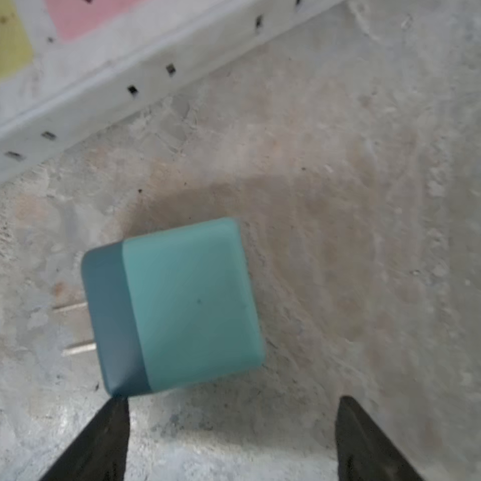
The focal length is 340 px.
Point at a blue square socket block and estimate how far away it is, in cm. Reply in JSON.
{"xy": [165, 283], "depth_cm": 9.4}
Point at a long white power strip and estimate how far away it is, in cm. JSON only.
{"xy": [232, 1], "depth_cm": 9.2}
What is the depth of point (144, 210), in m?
0.126
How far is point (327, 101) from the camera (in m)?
0.122
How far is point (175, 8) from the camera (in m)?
0.093
